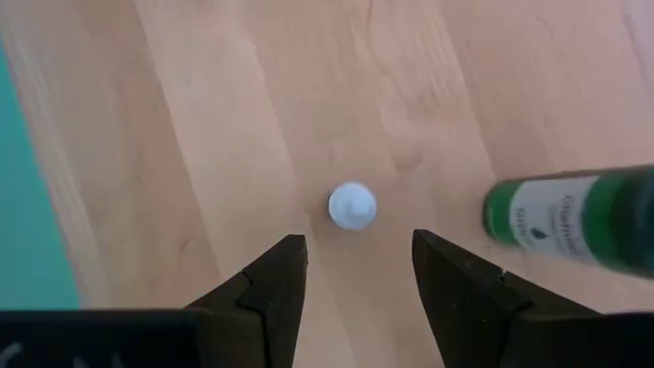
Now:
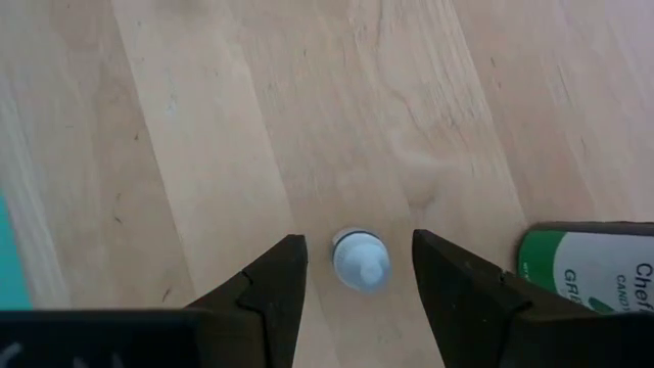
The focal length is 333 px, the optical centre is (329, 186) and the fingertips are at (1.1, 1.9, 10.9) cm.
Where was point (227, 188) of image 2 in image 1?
[238, 153]
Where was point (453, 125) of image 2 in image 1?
[433, 96]
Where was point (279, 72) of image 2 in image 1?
[283, 53]
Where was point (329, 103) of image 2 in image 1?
[327, 79]
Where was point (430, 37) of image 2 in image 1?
[415, 23]
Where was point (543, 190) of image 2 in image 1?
[508, 151]
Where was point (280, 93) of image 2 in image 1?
[284, 71]
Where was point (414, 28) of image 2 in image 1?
[402, 16]
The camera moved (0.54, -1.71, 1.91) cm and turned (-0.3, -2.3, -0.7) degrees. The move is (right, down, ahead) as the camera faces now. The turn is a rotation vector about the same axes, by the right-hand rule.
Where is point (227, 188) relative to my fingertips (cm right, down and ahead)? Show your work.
Match in image 1: (238, 153)
Lens distortion: small
Corrected for the turn = (238, 153) rotated by (0.3, 2.3, 0.7) degrees = (253, 151)
Disparity in y = 151 - 188 = -37 px
Pixels from centre = 151 - 186 = -35 px
Depth = (focal length * move down - pixels from centre * move ahead) / disparity = (333 * (-1.71) - (-35) * 1.91) / (-37) = (-569.43 - (-66.85)) / (-37) = -502.58 / (-37) = 13.6 cm
Right of the camera = (x - centre x) * depth / focal length = (227 - 329) * 13.6 / 333 = -4.2 cm
Down from the camera = (y - centre y) * depth / focal length = (188 - 186) * 13.6 / 333 = 0.1 cm
From the fingertips = (right, down, depth) - fingertips = (-4.2, 0.1, 13.6) - (1.1, 1.9, 10.9) = (-5.3, -1.8, 2.7) cm
Between the fingers? no
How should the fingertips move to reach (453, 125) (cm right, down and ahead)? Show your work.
Match in image 1: (433, 96)
Lens distortion: small
Corrected for the turn = (433, 96) rotated by (0.3, 2.3, 0.7) degrees = (449, 94)
Disparity in y = 94 - 125 = -31 px
Pixels from centre = 94 - 186 = -92 px
Depth = (focal length * move down - pixels from centre * move ahead) / disparity = (333 * (-1.71) - (-92) * 1.91) / (-31) = (-569.43 - (-175.72)) / (-31) = -393.71 / (-31) = 12.7 cm
Right of the camera = (x - centre x) * depth / focal length = (453 - 329) * 12.7 / 333 = 4.7 cm
Down from the camera = (y - centre y) * depth / focal length = (125 - 186) * 12.7 / 333 = -2.3 cm
From the fingertips = (right, down, depth) - fingertips = (4.7, -2.3, 12.7) - (1.1, 1.9, 10.9) = (3.6, -4.2, 1.8) cm
Between the fingers? no
